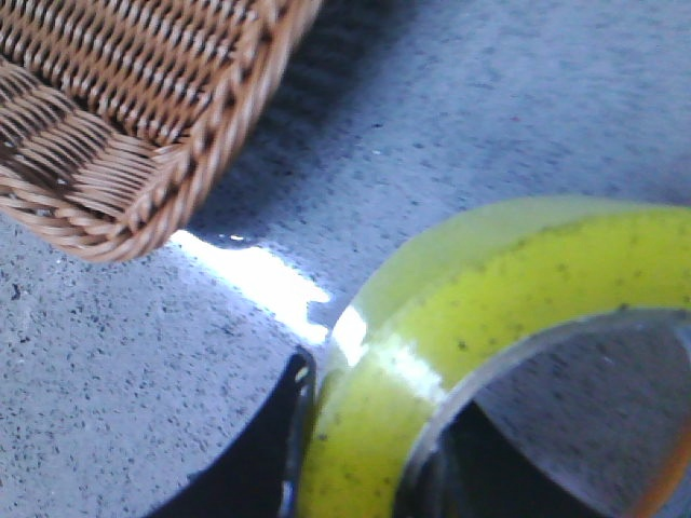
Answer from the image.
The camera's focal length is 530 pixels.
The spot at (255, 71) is 7cm above the work surface.
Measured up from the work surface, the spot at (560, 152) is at 0cm.
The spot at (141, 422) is 0cm above the work surface.
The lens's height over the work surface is 23cm.
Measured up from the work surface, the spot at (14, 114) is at 4cm.
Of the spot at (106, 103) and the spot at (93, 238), the spot at (106, 103) is lower.
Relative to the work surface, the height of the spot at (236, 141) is 6cm.
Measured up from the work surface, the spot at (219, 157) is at 7cm.
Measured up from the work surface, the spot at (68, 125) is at 3cm.
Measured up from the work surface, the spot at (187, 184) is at 7cm.
